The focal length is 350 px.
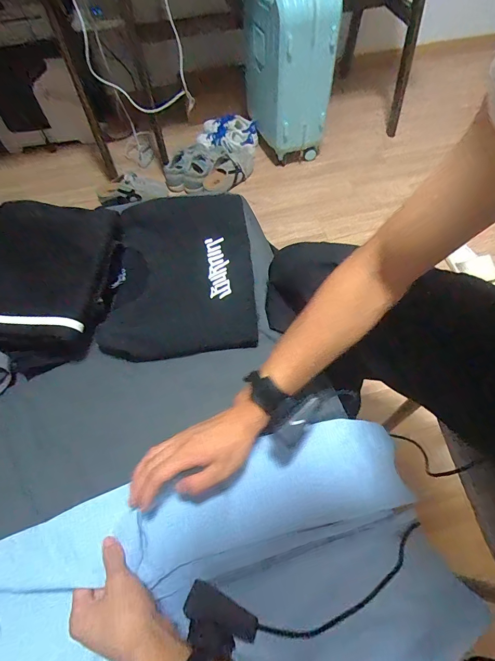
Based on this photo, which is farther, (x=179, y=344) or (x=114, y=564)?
(x=179, y=344)

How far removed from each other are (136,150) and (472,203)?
1.648 m

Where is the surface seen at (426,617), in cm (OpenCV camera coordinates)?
(21.8, 35.0, 42.5)

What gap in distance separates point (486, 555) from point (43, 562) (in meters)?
0.831

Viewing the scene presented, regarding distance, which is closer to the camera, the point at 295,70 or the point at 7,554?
the point at 7,554

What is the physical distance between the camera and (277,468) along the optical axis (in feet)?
1.614

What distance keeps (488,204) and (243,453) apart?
36.7 centimetres

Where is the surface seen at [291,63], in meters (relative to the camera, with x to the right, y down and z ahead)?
(0.139, -0.840, 1.096)

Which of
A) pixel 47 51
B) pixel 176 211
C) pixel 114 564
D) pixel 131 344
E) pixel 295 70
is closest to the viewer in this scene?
pixel 114 564

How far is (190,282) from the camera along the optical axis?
25.15 inches

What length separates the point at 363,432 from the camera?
21.35 inches

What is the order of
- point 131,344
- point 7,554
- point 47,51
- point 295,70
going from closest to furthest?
point 7,554 → point 131,344 → point 295,70 → point 47,51

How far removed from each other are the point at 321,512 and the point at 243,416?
0.571 feet

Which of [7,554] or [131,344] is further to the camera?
[131,344]

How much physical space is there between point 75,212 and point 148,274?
7.61 inches

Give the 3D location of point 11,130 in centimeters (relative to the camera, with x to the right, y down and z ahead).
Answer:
(-108.6, -92.1, 160.1)

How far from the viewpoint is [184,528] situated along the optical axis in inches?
17.72

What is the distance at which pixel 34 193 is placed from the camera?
1.600 meters

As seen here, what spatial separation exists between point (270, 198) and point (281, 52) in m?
0.448

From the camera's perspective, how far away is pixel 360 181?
4.551ft

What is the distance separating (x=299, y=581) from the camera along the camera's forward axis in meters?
0.419

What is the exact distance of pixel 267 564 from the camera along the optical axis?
0.433 m

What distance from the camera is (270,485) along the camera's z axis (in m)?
0.482
